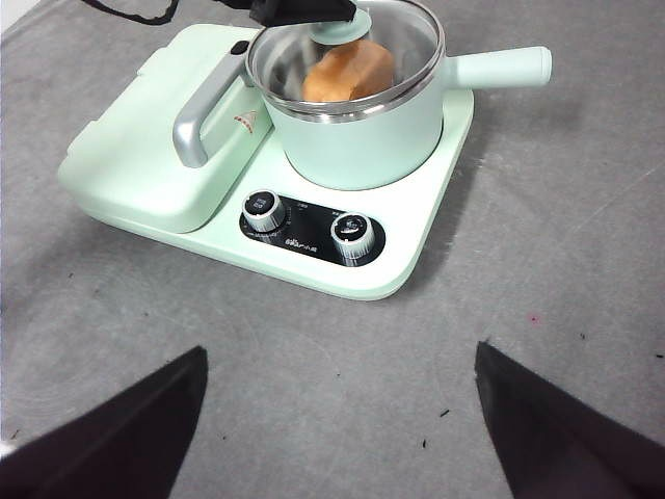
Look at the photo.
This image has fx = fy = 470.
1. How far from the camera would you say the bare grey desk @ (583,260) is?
About 40.2 centimeters
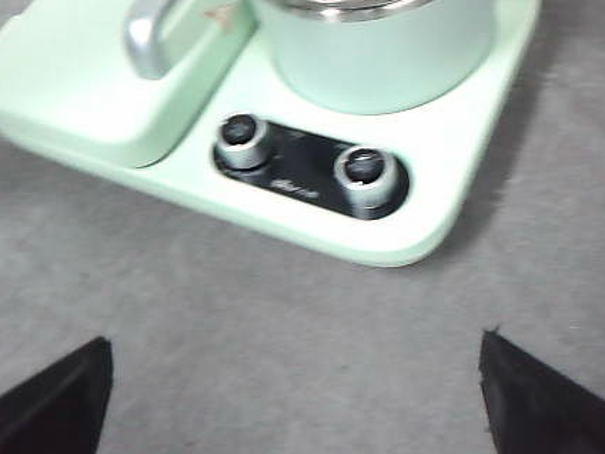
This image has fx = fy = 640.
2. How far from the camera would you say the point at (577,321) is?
About 37.3 centimeters
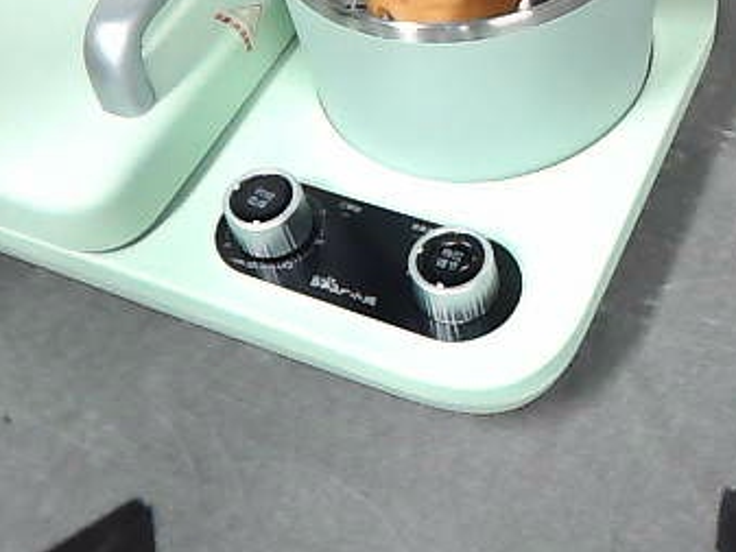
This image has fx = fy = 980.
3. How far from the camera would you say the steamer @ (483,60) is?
About 35.5 centimeters
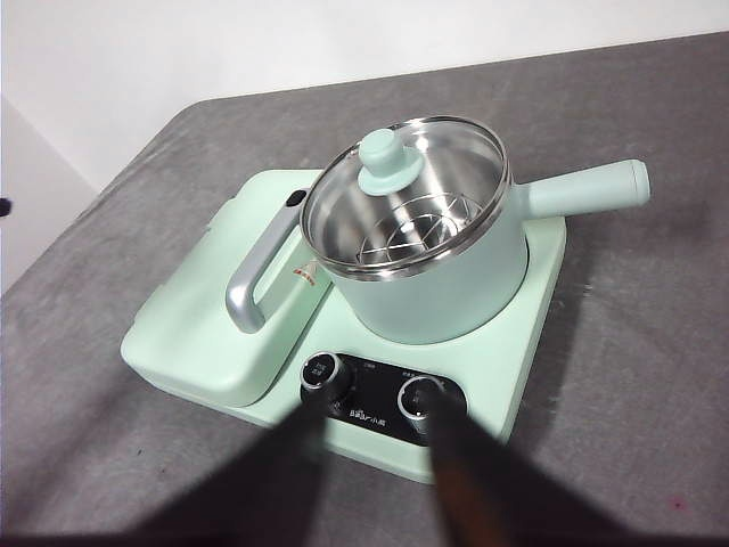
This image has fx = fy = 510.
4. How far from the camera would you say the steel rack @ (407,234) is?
About 36.7 centimeters
